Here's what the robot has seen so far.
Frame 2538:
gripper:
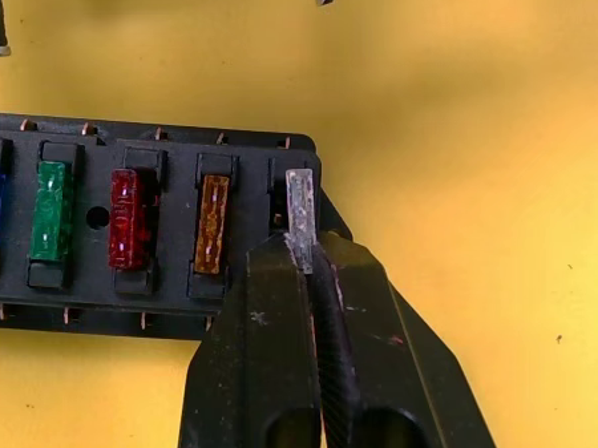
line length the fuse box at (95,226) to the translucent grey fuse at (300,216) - 4.4 cm
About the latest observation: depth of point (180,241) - 10.8 cm
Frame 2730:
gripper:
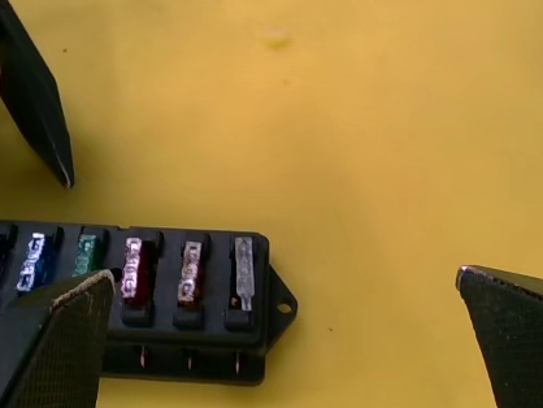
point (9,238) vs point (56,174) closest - Point (9,238)
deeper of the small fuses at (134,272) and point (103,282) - The small fuses at (134,272)
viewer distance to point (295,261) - 18.7 cm
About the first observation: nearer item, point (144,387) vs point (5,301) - Point (5,301)
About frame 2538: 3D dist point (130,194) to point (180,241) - 1.5 cm
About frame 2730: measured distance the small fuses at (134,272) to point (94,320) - 6.6 cm
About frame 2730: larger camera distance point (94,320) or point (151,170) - Point (151,170)
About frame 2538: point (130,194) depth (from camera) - 10.1 cm
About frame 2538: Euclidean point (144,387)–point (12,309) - 3.7 cm
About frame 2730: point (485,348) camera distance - 9.5 cm
